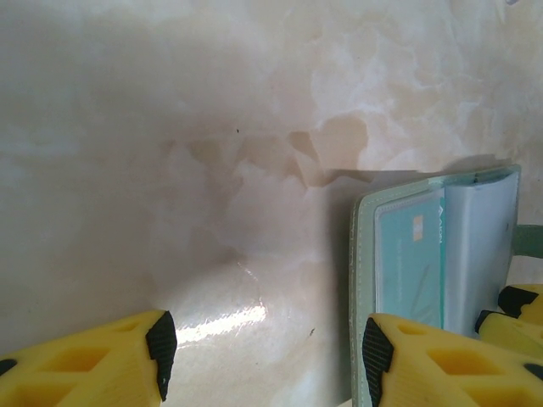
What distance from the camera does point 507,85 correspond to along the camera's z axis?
0.645 ft

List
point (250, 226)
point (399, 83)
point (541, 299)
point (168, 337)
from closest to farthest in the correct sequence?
1. point (168, 337)
2. point (250, 226)
3. point (399, 83)
4. point (541, 299)

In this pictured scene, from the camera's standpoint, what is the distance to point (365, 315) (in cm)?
13.0

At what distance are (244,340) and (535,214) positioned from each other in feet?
0.815

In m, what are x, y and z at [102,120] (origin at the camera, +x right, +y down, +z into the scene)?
(-0.041, -0.022, 0.084)

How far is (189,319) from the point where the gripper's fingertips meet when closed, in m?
0.027

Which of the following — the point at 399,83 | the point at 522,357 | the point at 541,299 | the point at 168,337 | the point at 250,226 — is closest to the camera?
the point at 522,357

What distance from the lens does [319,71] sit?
4.69 inches

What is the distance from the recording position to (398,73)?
0.142 metres

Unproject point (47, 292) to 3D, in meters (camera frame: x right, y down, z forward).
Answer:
(-0.054, 0.022, 0.082)

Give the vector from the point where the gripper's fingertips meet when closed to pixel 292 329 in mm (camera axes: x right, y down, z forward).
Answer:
(9, 13, 34)

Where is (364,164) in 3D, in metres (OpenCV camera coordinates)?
(0.041, -0.017, 0.138)

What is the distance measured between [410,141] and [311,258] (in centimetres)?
7.4

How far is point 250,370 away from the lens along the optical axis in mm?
119

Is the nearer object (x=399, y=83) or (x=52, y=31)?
(x=52, y=31)

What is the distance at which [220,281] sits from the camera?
108 mm

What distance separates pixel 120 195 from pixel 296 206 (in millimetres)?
60

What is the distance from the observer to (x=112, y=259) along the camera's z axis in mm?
89

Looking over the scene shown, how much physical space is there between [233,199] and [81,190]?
0.141 feet

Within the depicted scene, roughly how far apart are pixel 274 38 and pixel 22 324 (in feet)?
0.351

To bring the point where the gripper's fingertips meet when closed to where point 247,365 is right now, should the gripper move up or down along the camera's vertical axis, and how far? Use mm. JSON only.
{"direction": "down", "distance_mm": 22}

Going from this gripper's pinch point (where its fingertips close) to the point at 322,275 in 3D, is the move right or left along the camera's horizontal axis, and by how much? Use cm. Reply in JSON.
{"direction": "right", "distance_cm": 2.2}

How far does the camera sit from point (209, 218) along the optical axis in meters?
0.103

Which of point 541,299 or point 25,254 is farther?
point 541,299

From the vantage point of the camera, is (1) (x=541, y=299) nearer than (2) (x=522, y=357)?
No

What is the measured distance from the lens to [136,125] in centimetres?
8.8

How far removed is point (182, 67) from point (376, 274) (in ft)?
0.335
